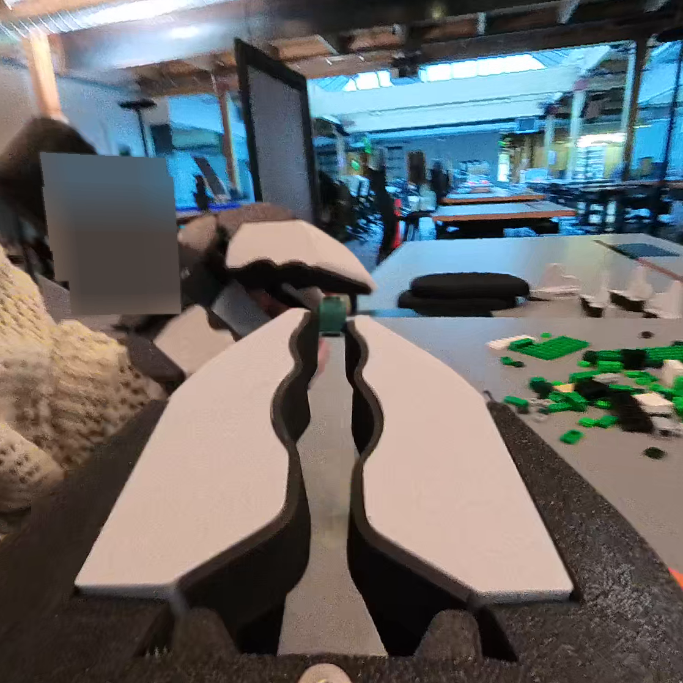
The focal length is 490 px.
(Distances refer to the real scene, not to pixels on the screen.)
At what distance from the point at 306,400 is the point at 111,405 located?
263 millimetres

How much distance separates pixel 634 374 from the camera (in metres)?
0.411

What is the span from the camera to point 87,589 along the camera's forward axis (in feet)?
0.200

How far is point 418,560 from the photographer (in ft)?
0.216

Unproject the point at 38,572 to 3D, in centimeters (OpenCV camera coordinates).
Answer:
(-3.9, 3.0, 6.2)

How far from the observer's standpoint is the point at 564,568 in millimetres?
65

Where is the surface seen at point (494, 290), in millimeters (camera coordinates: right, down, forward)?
(231, -75, 757)

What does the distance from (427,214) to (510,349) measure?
3.025 metres

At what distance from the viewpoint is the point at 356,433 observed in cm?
10.6

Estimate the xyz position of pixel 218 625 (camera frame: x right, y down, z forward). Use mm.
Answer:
(-15, 34, 57)

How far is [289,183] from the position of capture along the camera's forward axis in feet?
2.837

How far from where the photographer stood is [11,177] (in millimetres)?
203

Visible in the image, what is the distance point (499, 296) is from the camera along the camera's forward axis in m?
0.764

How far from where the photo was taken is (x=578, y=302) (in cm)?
78.7
